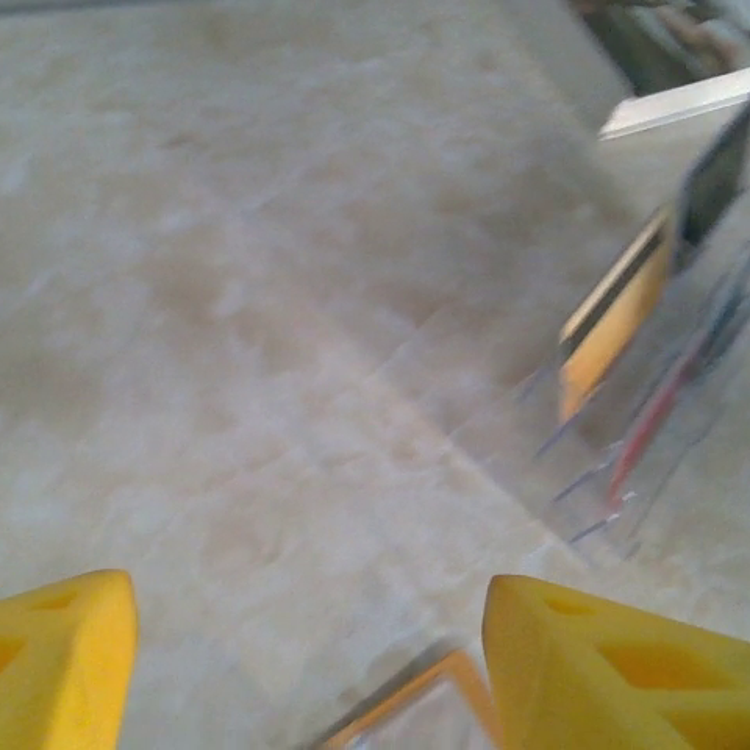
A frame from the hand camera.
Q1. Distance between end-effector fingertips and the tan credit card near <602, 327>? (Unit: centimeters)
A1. 20.0 cm

